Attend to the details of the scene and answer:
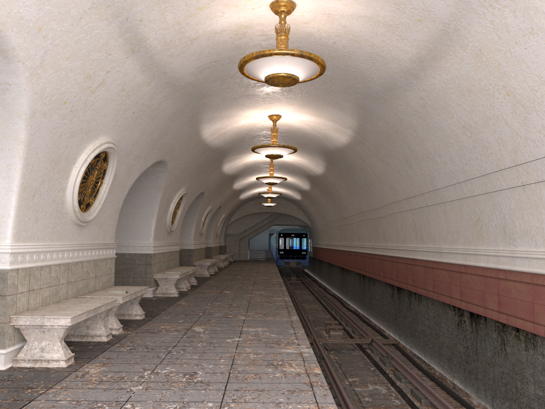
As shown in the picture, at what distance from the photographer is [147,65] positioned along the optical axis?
579 centimetres

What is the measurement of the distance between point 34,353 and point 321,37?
16.4 feet

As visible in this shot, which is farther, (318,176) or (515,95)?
(318,176)

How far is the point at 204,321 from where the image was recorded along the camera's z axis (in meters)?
7.47

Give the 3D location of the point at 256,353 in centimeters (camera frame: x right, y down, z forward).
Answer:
(-19, 171, 543)

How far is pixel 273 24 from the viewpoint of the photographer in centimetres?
593

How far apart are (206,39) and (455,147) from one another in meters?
3.68

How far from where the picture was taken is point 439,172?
7.50 m

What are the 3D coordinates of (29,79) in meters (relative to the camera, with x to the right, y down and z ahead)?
(-2.17, -1.11, 4.21)

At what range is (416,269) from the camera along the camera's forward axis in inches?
373

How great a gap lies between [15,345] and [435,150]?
6115mm

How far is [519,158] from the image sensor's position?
528cm

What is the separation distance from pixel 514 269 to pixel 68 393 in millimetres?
4990

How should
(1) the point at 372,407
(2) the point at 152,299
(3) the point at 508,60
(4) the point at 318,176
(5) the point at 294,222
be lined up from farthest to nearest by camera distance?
(5) the point at 294,222, (4) the point at 318,176, (2) the point at 152,299, (1) the point at 372,407, (3) the point at 508,60

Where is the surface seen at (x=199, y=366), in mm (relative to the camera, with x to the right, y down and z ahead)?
(-743, 1657, 4826)

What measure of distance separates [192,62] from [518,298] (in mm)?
5128

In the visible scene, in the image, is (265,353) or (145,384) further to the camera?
(265,353)

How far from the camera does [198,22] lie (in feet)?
18.0

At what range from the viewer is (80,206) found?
6.72 meters

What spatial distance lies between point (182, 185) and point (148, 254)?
7.08 ft

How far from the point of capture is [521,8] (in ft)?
13.0

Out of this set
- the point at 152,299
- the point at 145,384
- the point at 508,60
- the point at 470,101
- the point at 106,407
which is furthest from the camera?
the point at 152,299

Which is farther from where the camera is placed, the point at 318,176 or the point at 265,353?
the point at 318,176
